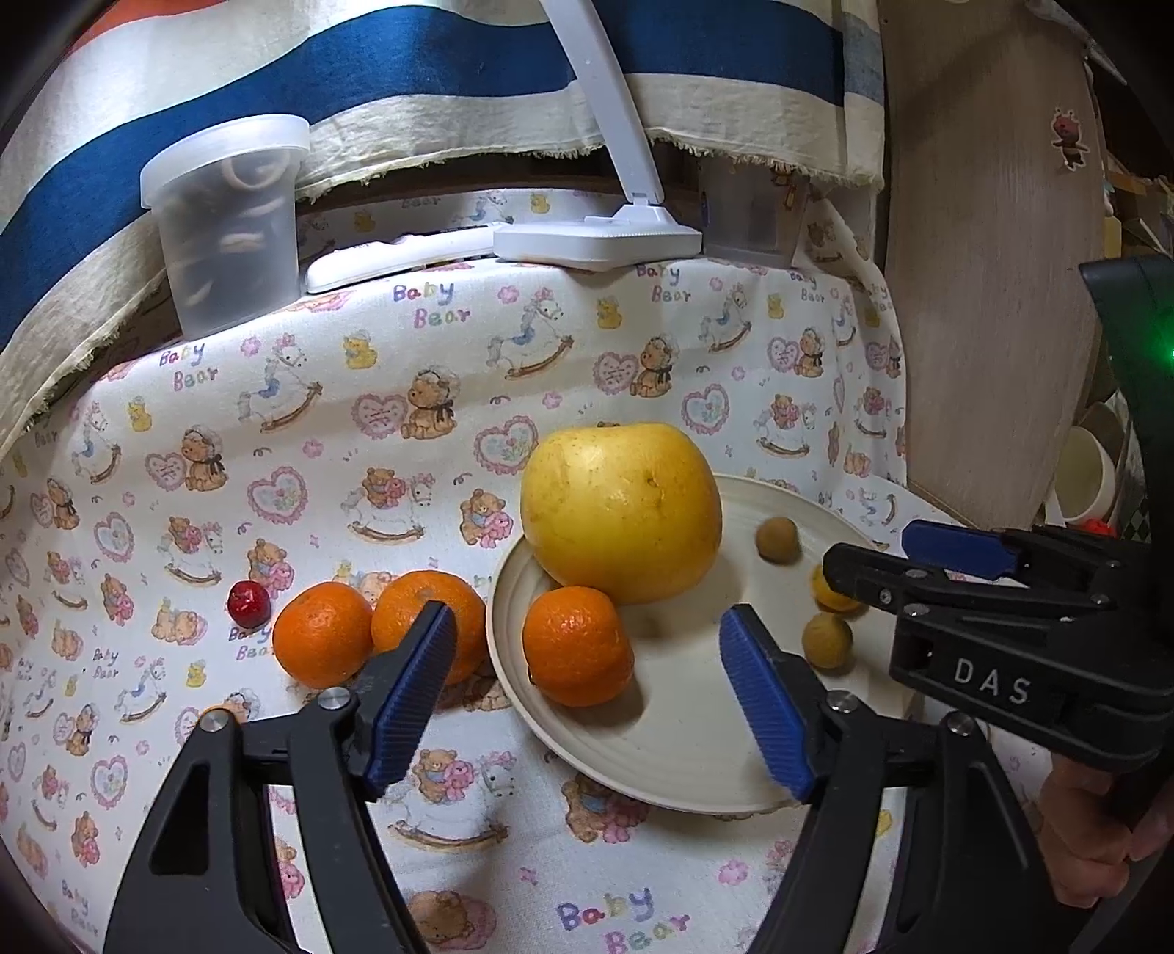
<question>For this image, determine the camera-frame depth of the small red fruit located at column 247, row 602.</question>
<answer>183 mm</answer>
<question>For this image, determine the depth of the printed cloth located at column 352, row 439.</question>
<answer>209 mm</answer>
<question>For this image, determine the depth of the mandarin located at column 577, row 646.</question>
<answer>146 mm</answer>
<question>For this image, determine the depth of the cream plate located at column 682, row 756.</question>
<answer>143 mm</answer>
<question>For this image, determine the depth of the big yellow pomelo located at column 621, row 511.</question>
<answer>161 mm</answer>
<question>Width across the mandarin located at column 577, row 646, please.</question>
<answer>36 mm</answer>
